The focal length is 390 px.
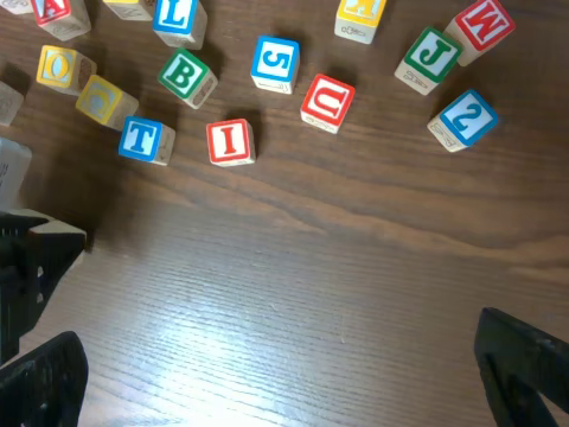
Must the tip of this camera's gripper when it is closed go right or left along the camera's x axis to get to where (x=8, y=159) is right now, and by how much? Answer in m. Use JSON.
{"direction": "left", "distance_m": 0.141}

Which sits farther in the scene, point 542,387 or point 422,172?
point 422,172

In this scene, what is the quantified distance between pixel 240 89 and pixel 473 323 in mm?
257

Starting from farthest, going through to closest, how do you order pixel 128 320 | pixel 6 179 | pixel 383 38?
pixel 128 320
pixel 383 38
pixel 6 179

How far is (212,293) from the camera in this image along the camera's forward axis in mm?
313

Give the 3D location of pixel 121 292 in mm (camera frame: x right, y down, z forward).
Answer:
(-138, 67, 319)

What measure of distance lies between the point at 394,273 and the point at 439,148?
3.98 inches

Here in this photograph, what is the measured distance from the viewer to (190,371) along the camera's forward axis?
316 mm

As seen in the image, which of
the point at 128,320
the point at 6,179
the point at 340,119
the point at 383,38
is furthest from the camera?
the point at 128,320

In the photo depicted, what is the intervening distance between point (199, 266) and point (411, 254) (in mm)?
168

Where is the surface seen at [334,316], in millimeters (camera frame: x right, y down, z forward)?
(39, 81, 306)

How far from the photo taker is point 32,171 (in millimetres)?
323

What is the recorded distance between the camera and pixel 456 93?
29.5 centimetres

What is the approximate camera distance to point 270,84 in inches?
11.26

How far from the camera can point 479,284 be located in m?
0.298

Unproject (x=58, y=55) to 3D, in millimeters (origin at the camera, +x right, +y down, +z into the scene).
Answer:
(-175, -122, 286)

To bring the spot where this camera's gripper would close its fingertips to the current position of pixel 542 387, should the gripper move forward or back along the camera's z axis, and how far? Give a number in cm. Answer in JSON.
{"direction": "back", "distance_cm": 2.0}

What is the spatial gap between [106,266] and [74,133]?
117 mm

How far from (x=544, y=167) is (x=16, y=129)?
43.1 centimetres

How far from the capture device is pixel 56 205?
32.2cm

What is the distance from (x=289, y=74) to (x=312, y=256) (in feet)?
0.454

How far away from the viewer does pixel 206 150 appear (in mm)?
310

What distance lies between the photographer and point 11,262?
0.700ft

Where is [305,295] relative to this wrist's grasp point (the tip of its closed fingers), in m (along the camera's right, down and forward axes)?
(0.021, 0.031, 0.212)

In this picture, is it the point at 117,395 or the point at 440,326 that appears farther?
the point at 117,395

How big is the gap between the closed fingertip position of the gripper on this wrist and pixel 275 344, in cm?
22.6

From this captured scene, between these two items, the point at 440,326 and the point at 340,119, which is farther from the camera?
the point at 440,326
